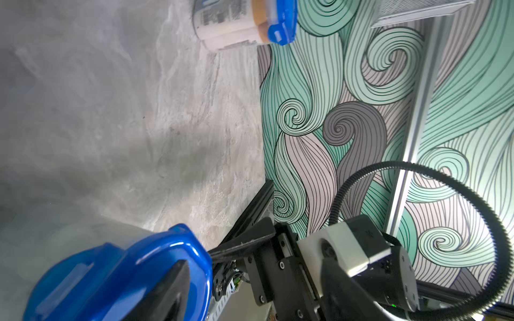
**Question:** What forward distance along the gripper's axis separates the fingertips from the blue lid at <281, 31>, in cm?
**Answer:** 22.7 cm

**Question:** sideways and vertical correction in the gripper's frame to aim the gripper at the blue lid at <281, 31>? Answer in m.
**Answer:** right by 0.037 m / up by 0.127 m

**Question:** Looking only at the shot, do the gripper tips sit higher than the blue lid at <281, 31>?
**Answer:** no

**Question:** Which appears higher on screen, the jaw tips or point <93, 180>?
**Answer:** point <93, 180>

